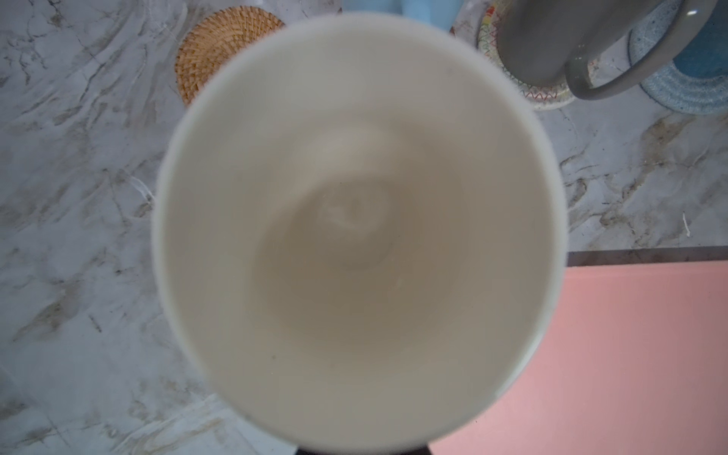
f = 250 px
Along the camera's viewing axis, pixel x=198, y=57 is 8.6 in out.
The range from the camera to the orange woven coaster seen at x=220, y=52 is 8.7 in.
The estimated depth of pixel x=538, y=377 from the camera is 8.0 in.
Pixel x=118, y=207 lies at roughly 8.5 in from the camera.
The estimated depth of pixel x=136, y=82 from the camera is 8.8 in.
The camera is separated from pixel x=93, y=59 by 8.9 in.
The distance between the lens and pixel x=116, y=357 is 8.2 in.
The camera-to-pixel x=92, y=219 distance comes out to 8.5 in.
